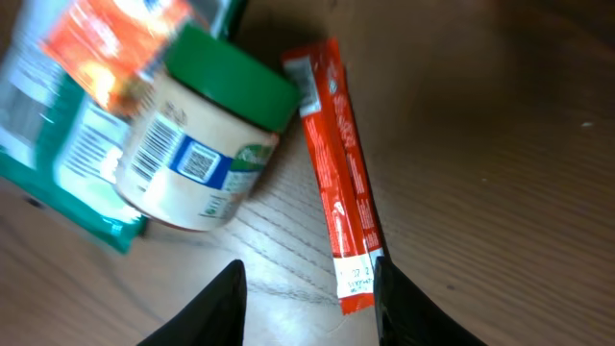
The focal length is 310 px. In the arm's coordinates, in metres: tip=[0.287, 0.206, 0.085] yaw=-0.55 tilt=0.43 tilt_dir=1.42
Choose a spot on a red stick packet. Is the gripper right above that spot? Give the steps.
Red stick packet: pixel (312, 62)
Spot straight below the gripper: (332, 227)
Error right in the image ≈ -0.012 m
Error up in the image ≈ 0.096 m
Image right, in the arm's axes = (cos(yaw), sin(yaw)) = (cos(-0.55), sin(-0.55)) = (0.853, -0.523)
Image up, in the arm's axes = (-sin(yaw), cos(yaw)) = (0.523, 0.853)
Move = error right × image right + error up × image up = -0.012 × (0.853, -0.523) + 0.096 × (0.523, 0.853) = (0.040, 0.088) m
Target = tip + move = (0.287, 0.206) + (0.040, 0.088) = (0.327, 0.294) m
Length of the move = √(0.040² + 0.088²) = 0.097 m
Lined up (within 0.02 m)? 0.097 ≥ 0.02, so no
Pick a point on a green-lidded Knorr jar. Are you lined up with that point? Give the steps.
Green-lidded Knorr jar: pixel (221, 104)
Spot straight below the gripper: (332, 227)
Error right in the image ≈ -0.040 m
Error up in the image ≈ 0.062 m
Image right, in the arm's axes = (cos(yaw), sin(yaw)) = (cos(-0.55), sin(-0.55)) = (0.853, -0.523)
Image up, in the arm's axes = (-sin(yaw), cos(yaw)) = (0.523, 0.853)
Move = error right × image right + error up × image up = -0.040 × (0.853, -0.523) + 0.062 × (0.523, 0.853) = (-0.002, 0.074) m
Target = tip + move = (0.287, 0.206) + (-0.002, 0.074) = (0.285, 0.280) m
Length of the move = √((-0.002)² + 0.074²) = 0.074 m
Lined up (within 0.02 m)? 0.074 ≥ 0.02, so no
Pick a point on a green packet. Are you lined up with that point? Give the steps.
Green packet: pixel (62, 135)
Spot straight below the gripper: (332, 227)
Error right in the image ≈ -0.174 m
Error up in the image ≈ 0.054 m
Image right, in the arm's axes = (cos(yaw), sin(yaw)) = (cos(-0.55), sin(-0.55)) = (0.853, -0.523)
Image up, in the arm's axes = (-sin(yaw), cos(yaw)) = (0.523, 0.853)
Move = error right × image right + error up × image up = -0.174 × (0.853, -0.523) + 0.054 × (0.523, 0.853) = (-0.120, 0.137) m
Target = tip + move = (0.287, 0.206) + (-0.120, 0.137) = (0.167, 0.343) m
Length of the move = √((-0.120)² + 0.137²) = 0.182 m
Lined up (within 0.02 m)? 0.182 ≥ 0.02, so no
